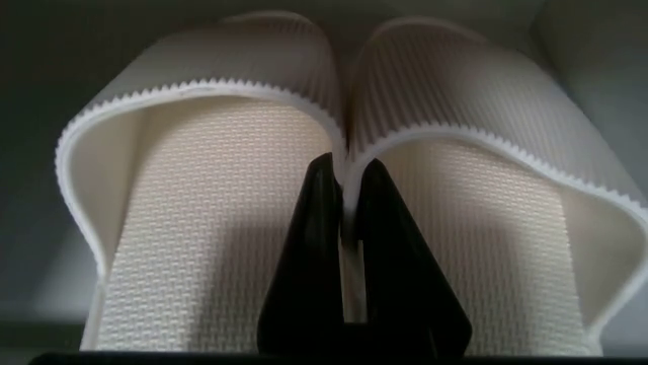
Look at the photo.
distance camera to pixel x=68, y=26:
7.7 inches
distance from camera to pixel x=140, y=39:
7.9 inches
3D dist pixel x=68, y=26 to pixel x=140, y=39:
1.6 inches
